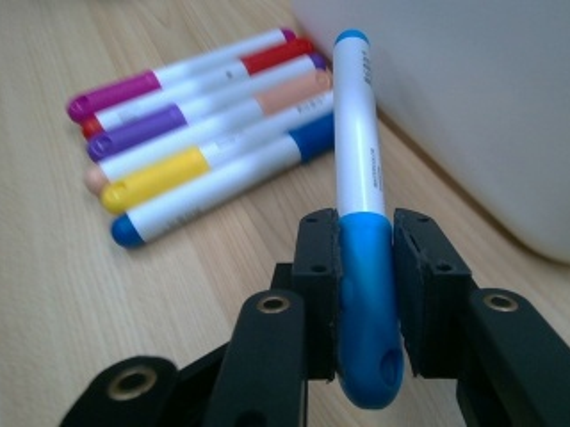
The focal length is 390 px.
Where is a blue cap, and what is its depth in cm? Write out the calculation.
Location: (312, 136)
Opposite edges: (310, 123), (324, 152)
Size in pixels = sqrt((324 - 310)^2 + (152 - 123)^2) = 32 px
Physical size ≈ 1.6 cm
Distance from the camera = focal length * physical size / size in pixels = 390 * 1.6 / 32 = 19.5 cm
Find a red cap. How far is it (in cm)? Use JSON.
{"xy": [294, 48], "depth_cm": 22.9}
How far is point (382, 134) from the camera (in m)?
0.213
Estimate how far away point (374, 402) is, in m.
0.083
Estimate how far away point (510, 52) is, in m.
0.126
